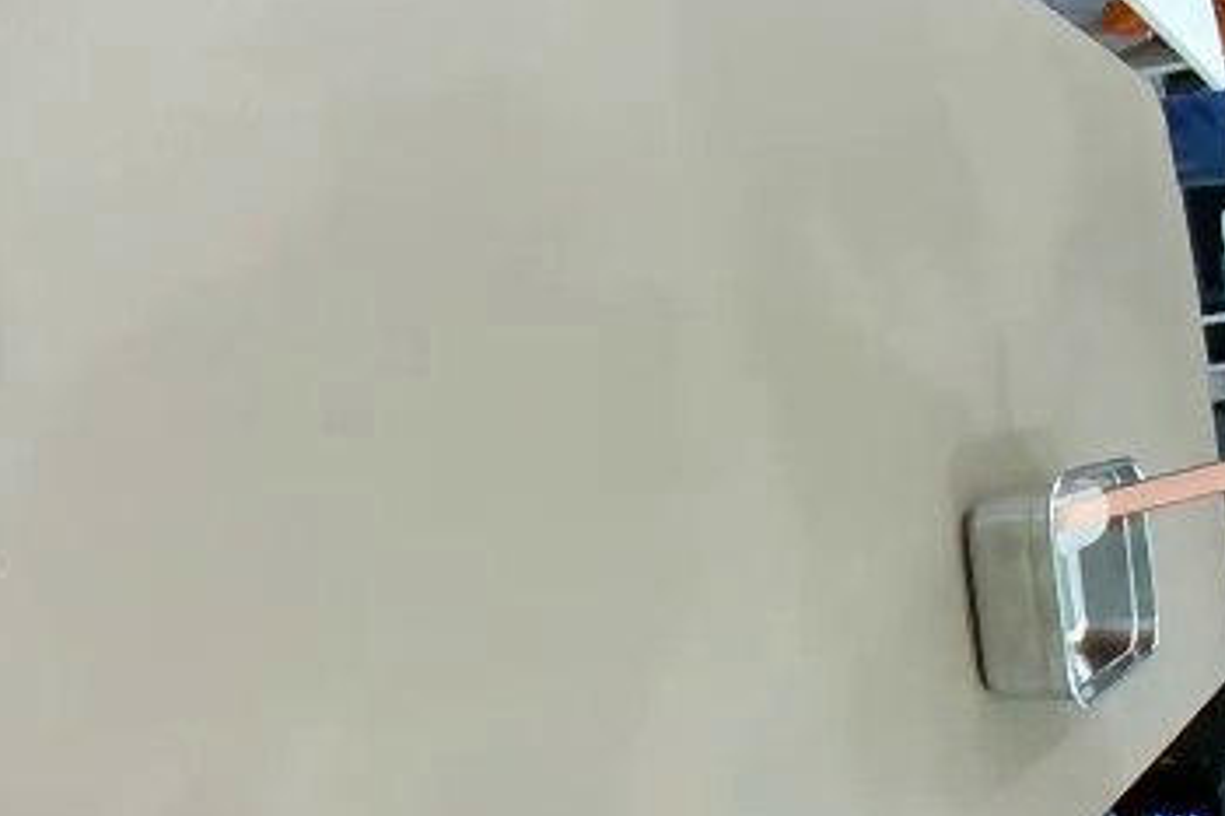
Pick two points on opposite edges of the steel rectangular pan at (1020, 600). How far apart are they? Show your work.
Physical size: about 11.3 cm
Edges: (1050, 484), (1074, 700)
Size in the image = sqrt((1074 - 1050)^2 + (700 - 484)^2) = 217 px
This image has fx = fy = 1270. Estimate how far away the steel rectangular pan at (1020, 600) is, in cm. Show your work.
Distance = focal length * physical size / size in the image = 1270 * 11.3 / 217 = 66.1 cm
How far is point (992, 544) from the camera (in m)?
0.67
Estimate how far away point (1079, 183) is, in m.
0.92
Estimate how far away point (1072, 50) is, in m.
0.95
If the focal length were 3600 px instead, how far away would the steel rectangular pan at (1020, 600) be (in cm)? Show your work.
Distance = focal length * physical size / size in the image = 3600 * 11.3 / 217 = 187.5 cm
